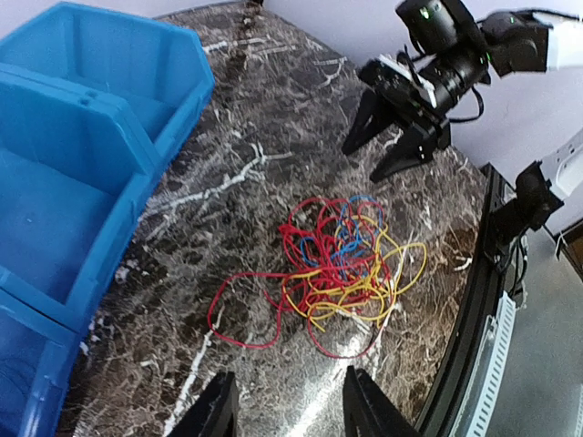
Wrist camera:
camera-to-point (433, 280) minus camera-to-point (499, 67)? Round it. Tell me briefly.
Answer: By about 5 in.
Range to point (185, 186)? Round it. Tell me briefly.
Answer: The depth is 13 in.
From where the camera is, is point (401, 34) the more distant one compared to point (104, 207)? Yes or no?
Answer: yes
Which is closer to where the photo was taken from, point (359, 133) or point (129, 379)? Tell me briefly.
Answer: Point (129, 379), it seems.
